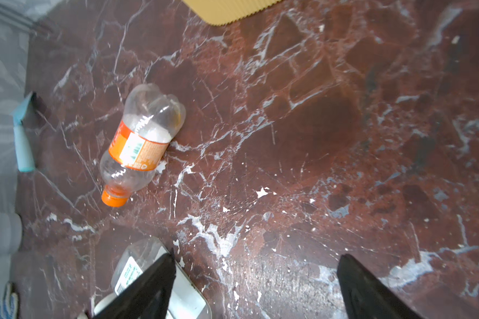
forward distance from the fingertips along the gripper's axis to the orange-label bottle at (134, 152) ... 13.0 cm
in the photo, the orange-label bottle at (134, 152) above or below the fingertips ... above
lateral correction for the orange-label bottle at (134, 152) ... left
